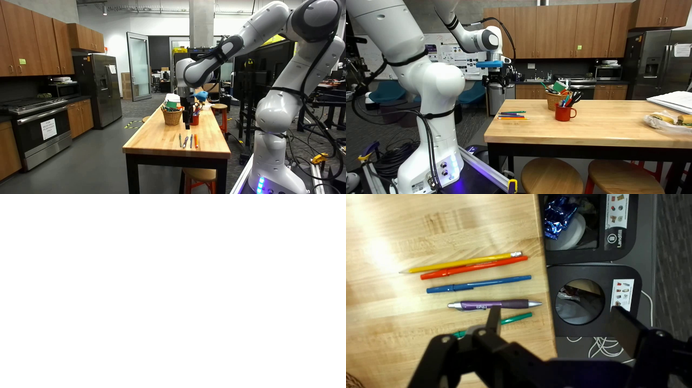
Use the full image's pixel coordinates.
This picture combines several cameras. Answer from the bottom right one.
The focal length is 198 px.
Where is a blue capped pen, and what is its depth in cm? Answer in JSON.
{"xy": [481, 282], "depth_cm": 28.4}
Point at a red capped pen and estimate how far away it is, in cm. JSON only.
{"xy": [481, 266], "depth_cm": 27.8}
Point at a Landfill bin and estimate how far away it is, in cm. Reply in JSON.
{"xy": [575, 256], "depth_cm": 77.0}
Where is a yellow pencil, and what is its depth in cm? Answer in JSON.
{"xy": [462, 263], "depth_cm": 27.7}
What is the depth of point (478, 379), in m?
0.329
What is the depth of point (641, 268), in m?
1.313
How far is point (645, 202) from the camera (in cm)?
119.4
